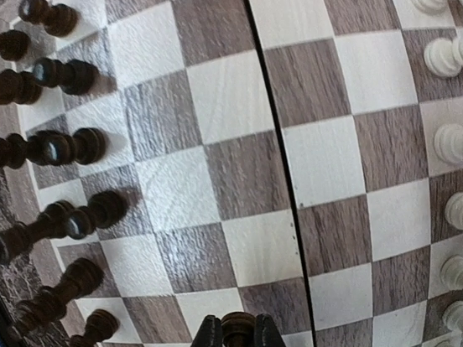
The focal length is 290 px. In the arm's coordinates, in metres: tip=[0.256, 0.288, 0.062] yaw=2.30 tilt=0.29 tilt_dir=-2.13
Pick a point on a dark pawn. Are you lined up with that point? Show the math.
Dark pawn: pixel (58, 18)
Going straight down, the gripper lands at: (242, 292)
Gap right in the image ≈ -0.077 m
Gap up in the image ≈ 0.121 m
Image right, in the arm's axes = (cos(yaw), sin(yaw)) = (cos(2.30), sin(2.30)) = (-0.666, 0.746)
Image up, in the arm's axes = (-sin(yaw), cos(yaw)) = (-0.746, -0.666)
Move = gap right · image right + gap up · image up = -0.077 · (-0.666, 0.746) + 0.121 · (-0.746, -0.666) = (-0.039, -0.138) m
Target = tip + move = (0.256, 0.288) + (-0.039, -0.138) = (0.217, 0.150) m
Length of the move = √((-0.039)² + (-0.138)²) = 0.143 m
Lined up (within 0.02 m)? 0.143 ≥ 0.02, so no
